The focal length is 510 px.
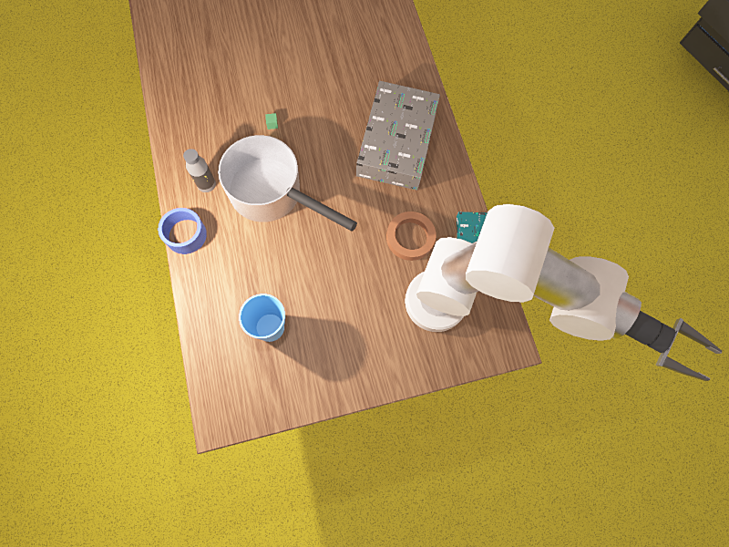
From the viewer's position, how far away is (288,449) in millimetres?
1714

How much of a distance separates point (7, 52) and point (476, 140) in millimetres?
2008

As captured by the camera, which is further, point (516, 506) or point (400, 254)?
point (516, 506)

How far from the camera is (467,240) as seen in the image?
1140 millimetres

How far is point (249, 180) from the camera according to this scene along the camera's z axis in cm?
119.1

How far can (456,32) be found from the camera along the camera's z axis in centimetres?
227.0

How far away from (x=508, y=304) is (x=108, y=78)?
6.321 ft

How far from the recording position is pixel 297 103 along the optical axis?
1264mm

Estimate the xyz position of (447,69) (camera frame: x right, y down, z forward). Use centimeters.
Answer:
(36.2, -88.5, 220.7)

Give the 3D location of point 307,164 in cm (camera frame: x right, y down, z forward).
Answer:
(-13.6, -26.0, 121.4)

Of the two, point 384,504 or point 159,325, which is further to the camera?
point 159,325

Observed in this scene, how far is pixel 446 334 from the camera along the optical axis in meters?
1.102

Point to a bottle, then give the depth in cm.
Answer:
(199, 170), 109.3 cm

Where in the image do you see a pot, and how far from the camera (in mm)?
(266, 180), 1192 mm

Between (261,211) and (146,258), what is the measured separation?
99.4 centimetres

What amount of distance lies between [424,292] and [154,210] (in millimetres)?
1421

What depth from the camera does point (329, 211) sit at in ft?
3.462

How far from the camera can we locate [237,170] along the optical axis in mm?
1196

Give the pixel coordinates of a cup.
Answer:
[262,317]
